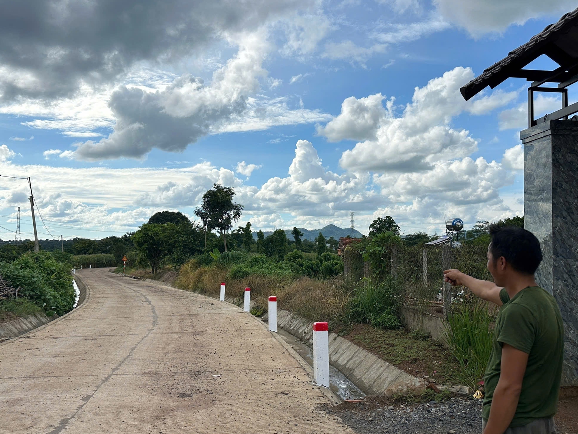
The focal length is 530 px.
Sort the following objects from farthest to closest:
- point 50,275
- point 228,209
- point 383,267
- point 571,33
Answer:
1. point 228,209
2. point 50,275
3. point 383,267
4. point 571,33

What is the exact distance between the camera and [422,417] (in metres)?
6.25

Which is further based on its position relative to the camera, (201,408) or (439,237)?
(439,237)

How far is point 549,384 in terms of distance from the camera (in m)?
2.58

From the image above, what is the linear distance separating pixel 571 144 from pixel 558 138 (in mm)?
176

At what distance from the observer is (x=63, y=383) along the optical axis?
8.26 meters

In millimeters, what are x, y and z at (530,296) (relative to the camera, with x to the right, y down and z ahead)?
(1194, 392, 2606)

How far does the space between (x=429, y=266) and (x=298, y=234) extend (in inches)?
1704

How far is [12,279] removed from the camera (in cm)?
1952

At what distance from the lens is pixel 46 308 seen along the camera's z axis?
20233mm

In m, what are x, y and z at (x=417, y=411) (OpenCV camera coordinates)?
(1.56, 2.36, 6.46)

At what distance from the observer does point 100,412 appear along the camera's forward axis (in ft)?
21.8

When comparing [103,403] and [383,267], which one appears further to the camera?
[383,267]

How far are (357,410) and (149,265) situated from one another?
183 feet

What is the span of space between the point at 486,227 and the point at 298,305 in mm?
13212

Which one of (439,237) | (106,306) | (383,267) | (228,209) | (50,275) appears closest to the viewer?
(383,267)

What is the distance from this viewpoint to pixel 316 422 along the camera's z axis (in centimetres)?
623

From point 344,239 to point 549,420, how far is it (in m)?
19.3

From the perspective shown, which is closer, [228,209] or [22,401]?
[22,401]

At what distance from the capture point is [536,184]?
6.70 metres

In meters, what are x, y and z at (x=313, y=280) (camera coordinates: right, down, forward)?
(0.89, 2.32, 19.62)

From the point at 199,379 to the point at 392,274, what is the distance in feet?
16.6

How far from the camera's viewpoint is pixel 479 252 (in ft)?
27.6
